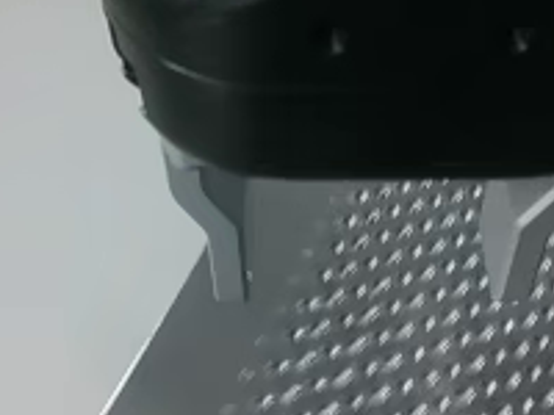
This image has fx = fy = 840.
camera range to the point at column 270, row 297 - 428 millimetres
depth at the point at column 120, row 228 - 446 millimetres
how much farther the point at column 42, row 26 is than the point at column 364, row 322 - 96 millimetres
farther of the point at column 148, row 142 and the point at column 270, row 341 - The point at column 148, row 142
depth of the point at column 150, row 206 - 458 millimetres
the point at column 120, row 228 to the point at column 364, row 322 dist - 137 millimetres
